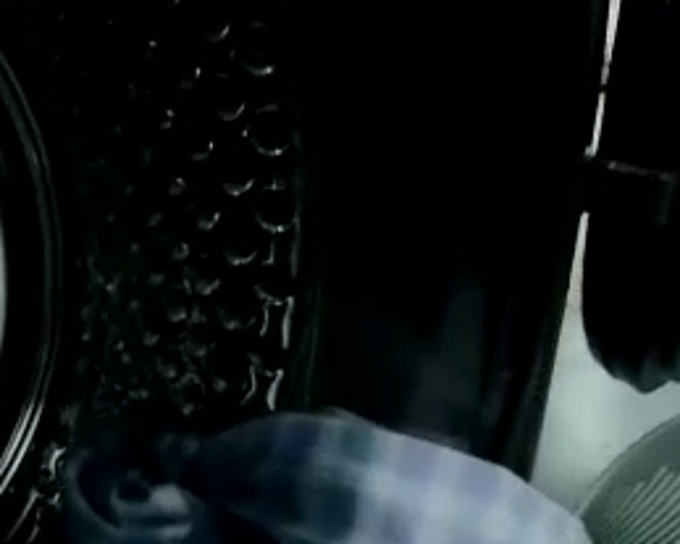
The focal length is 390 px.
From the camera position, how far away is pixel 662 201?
0.382ft

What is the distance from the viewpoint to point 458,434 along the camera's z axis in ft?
0.456

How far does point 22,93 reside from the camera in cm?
29.9

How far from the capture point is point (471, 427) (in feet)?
0.451

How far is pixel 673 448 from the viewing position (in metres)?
0.185

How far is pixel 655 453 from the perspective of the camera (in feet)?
0.589

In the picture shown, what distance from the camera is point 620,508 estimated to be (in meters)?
0.217
